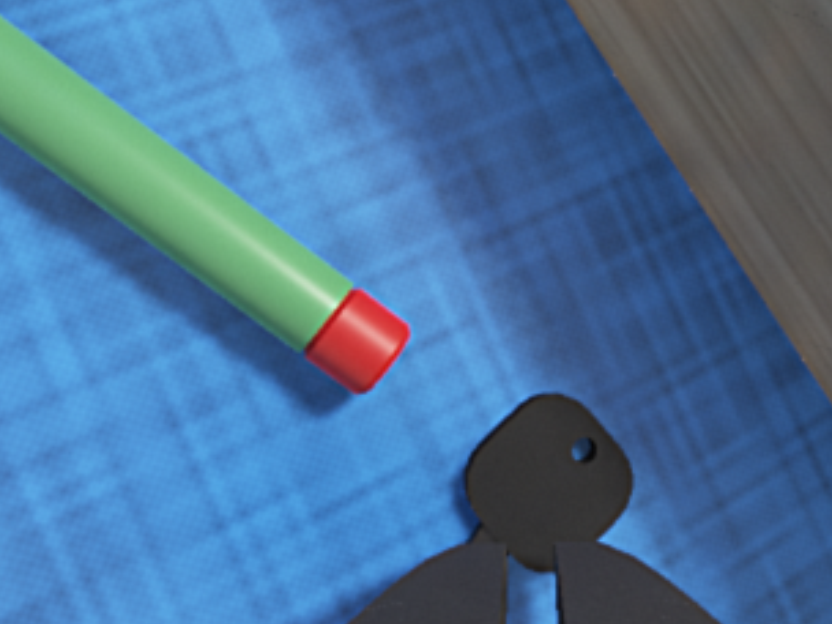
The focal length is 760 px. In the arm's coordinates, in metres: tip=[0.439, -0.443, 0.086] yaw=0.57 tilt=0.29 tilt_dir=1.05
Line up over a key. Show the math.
Key: at (546, 480)
Spot straight below the gripper: (520, 553)
Error right in the image ≈ 0.004 m
Error up in the image ≈ 0.010 m
Image right, in the arm's axes = (cos(yaw), sin(yaw)) = (cos(0.57), sin(0.57)) = (0.842, 0.540)
Image up, in the arm's axes = (-sin(yaw), cos(yaw)) = (-0.540, 0.842)
Move = error right × image right + error up × image up = 0.004 × (0.842, 0.540) + 0.010 × (-0.540, 0.842) = (-0.002, 0.011) m
Goal = tip + move = (0.439, -0.443) + (-0.002, 0.011) = (0.437, -0.432) m
Distance to move = √((-0.002)² + 0.011²) = 0.011 m
Lined up to begin with (within 0.02 m)? 0.011 < 0.02, so yes
